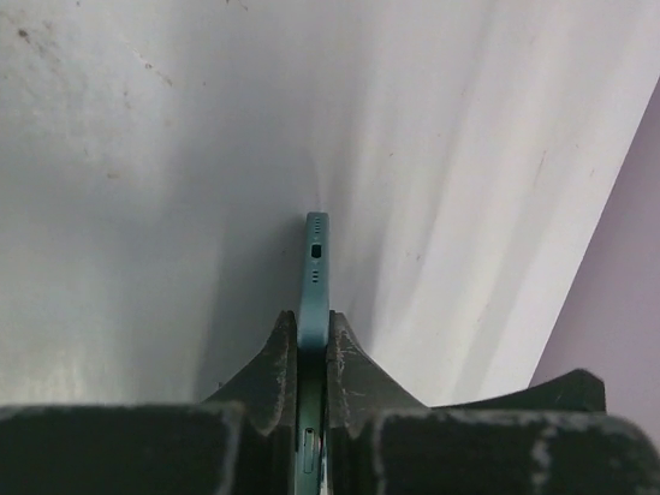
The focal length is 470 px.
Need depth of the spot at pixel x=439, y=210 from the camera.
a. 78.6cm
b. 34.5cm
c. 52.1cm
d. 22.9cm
d. 22.9cm
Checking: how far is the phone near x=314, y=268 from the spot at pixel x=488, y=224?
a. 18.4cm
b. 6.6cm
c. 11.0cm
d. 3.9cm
a. 18.4cm
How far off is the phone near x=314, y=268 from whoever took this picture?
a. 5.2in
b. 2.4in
a. 5.2in
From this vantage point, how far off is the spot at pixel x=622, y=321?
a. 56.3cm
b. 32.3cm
a. 56.3cm
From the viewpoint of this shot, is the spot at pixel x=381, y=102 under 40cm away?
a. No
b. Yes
b. Yes
